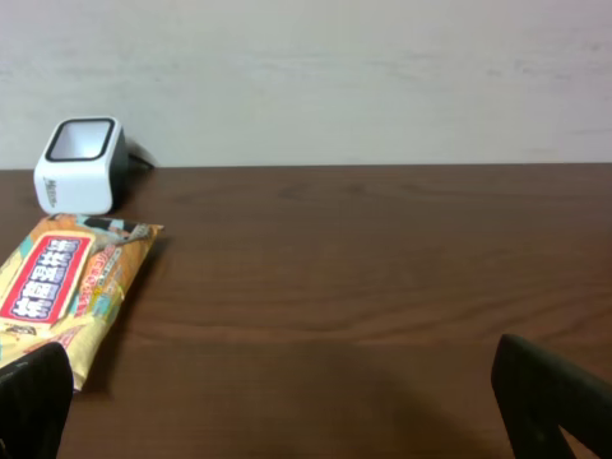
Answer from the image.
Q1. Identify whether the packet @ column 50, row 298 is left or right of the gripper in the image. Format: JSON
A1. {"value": "left"}

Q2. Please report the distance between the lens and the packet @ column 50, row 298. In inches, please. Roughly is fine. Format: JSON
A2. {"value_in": 12}

